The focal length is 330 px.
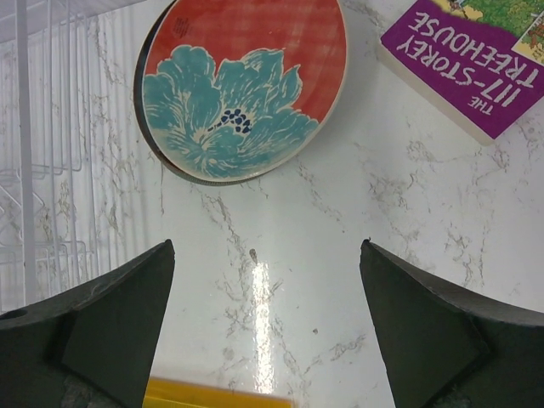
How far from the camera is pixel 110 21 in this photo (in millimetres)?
430

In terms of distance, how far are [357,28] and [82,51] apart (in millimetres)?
358

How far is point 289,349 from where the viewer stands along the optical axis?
32.5 cm

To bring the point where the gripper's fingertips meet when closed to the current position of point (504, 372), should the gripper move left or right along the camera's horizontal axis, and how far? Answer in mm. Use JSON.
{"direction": "right", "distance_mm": 44}

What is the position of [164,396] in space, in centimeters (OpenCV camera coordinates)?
(-11.2, 20.2, 34.6)

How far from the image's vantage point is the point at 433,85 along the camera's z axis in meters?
0.278

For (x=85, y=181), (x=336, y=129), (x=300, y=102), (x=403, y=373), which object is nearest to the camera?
(x=403, y=373)

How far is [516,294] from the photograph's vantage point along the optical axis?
0.270m

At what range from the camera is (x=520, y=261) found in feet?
0.888

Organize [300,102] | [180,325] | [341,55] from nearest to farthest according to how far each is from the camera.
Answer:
[341,55] → [300,102] → [180,325]

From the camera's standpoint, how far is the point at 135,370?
10.7cm

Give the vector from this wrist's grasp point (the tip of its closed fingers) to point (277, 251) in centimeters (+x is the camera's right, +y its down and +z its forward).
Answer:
(0.9, 2.6, 18.7)

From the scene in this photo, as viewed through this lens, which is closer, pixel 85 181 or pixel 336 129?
pixel 336 129

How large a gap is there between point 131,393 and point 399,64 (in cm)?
30.5

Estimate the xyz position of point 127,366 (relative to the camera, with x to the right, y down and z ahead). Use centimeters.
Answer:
(-4.4, 5.0, 10.1)

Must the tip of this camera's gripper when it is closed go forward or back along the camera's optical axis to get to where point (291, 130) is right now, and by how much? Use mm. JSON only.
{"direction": "forward", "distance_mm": 145}

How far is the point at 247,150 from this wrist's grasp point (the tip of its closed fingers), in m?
0.178

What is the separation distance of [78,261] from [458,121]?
0.450m

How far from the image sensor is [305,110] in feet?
0.952

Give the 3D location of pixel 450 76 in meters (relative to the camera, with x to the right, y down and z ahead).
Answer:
(0.150, -0.107, 0.275)

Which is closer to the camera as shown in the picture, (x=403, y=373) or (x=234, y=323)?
(x=403, y=373)

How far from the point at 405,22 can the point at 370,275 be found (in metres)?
0.252

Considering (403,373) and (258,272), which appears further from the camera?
(258,272)

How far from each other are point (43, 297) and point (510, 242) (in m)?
0.529

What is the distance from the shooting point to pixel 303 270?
12.86 inches

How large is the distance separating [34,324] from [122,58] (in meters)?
0.435

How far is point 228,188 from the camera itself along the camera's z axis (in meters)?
0.358
